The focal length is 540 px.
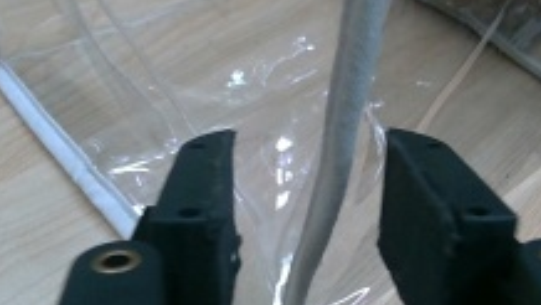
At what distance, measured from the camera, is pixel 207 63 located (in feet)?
0.928

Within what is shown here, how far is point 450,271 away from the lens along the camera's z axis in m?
0.077

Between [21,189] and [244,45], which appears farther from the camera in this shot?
[244,45]

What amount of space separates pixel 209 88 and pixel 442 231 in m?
0.204

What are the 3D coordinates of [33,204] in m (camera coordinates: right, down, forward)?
(-0.093, 0.021, 0.211)

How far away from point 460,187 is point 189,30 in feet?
0.779

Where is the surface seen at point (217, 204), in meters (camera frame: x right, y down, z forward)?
(-0.008, 0.008, 0.084)

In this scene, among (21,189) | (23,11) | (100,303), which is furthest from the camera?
(23,11)

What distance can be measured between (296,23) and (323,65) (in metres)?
0.039

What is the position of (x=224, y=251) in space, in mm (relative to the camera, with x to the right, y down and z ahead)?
(-7, 16, 83)

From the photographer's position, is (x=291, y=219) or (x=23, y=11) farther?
(x=23, y=11)

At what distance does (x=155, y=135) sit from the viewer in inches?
9.60

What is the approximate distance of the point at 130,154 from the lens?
234mm

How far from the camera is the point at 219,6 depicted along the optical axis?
0.319m

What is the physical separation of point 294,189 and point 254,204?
0.020m

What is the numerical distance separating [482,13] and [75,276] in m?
0.316

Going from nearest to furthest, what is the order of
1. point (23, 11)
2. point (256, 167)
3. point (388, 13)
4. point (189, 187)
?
point (189, 187), point (256, 167), point (23, 11), point (388, 13)

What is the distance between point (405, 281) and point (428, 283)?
1.0 cm

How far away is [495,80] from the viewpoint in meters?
0.304

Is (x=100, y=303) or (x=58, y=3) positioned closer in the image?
(x=100, y=303)

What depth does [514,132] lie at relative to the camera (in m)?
0.275

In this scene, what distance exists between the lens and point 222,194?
88mm

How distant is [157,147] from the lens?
239 millimetres
